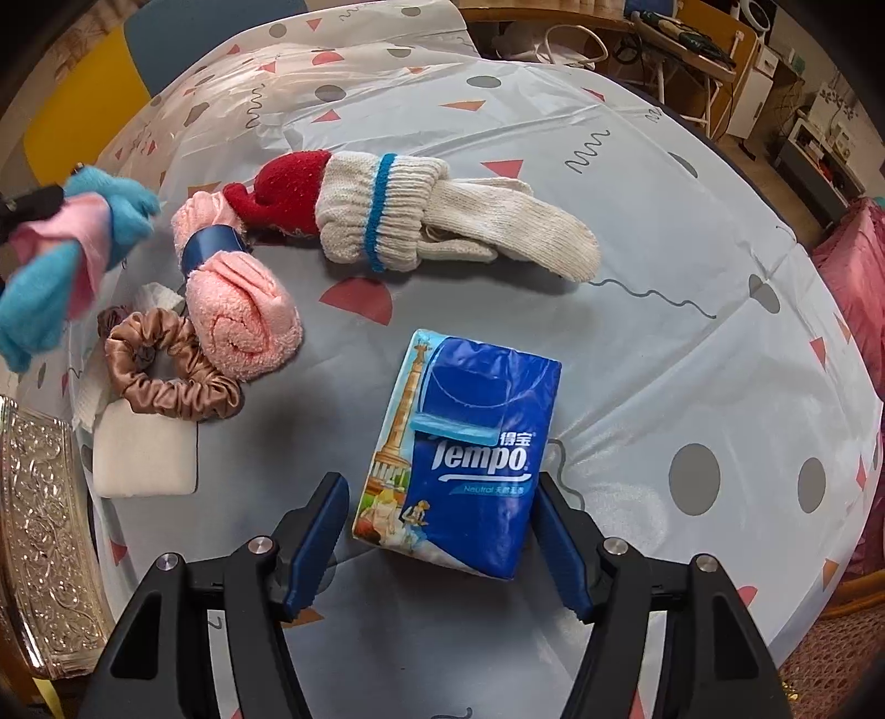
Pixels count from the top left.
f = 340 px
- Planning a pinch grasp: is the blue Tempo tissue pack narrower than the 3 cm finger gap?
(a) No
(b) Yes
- a
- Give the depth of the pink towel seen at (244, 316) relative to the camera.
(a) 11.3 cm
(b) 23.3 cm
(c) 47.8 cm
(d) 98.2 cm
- a
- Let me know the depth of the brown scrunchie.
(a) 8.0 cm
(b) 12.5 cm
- b
